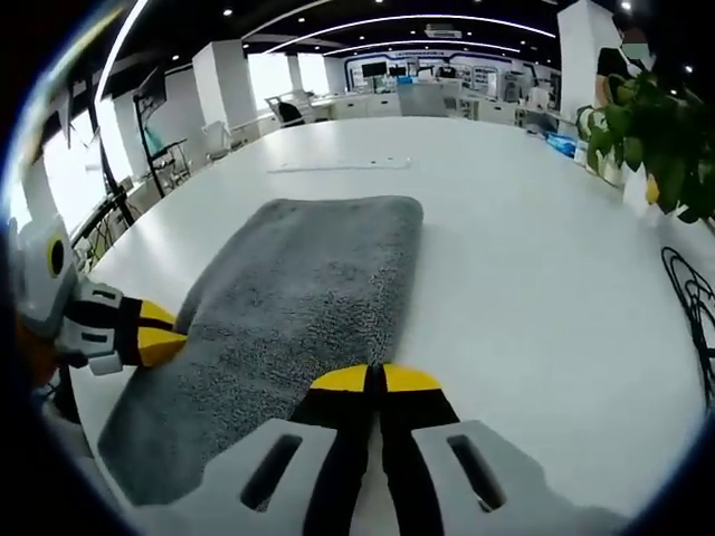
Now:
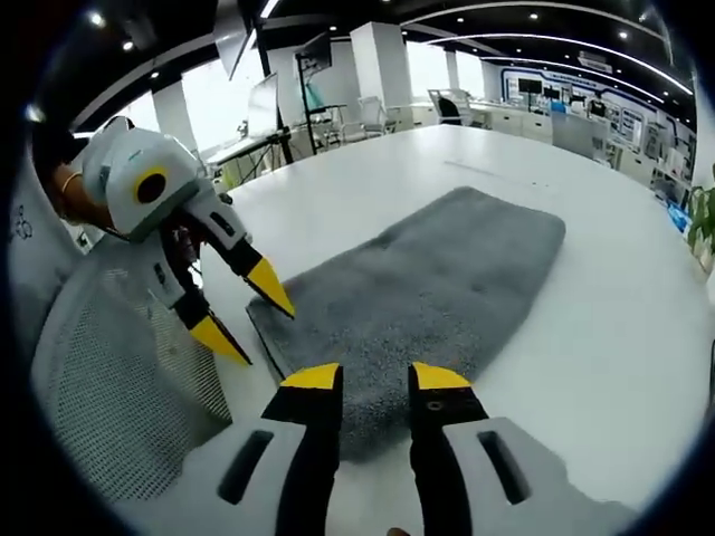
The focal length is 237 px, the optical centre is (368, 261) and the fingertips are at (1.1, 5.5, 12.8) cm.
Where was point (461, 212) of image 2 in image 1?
[270, 237]
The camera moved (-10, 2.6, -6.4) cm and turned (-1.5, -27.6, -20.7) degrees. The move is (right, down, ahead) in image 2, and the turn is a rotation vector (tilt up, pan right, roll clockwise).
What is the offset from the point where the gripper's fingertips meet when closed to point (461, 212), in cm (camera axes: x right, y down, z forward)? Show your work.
In image 1: (270, 237)
Lens distortion: too large to triangulate
Depth: about 29.4 cm
Right of the camera: about 12.5 cm
Down from the camera: about -6.5 cm
From the fingertips = (right, down, depth) - fingertips = (12.5, -6.5, 29.4) - (1.1, 5.5, 12.8) = (11.4, -12.0, 16.6) cm
Would the fingertips close on that exact spot? no
